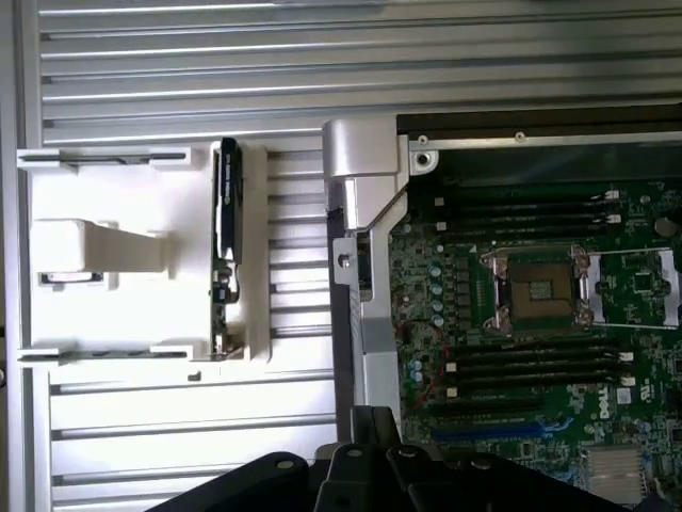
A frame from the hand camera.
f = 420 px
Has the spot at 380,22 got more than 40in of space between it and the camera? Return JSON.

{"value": false}

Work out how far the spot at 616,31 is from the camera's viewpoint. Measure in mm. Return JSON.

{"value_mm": 384}

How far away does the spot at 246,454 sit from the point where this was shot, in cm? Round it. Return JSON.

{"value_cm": 37}

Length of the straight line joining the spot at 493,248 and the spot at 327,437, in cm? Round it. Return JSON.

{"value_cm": 22}

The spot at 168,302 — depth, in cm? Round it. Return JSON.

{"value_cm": 36}

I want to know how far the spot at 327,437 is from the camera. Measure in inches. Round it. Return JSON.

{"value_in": 15}

